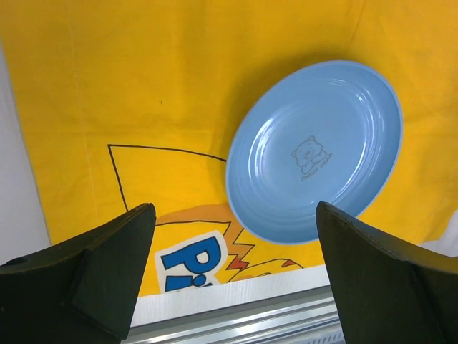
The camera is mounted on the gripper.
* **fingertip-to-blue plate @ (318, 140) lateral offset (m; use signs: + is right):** 0.09
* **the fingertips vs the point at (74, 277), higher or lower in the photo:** higher
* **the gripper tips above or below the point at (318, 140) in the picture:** below
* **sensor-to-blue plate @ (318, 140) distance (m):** 0.30
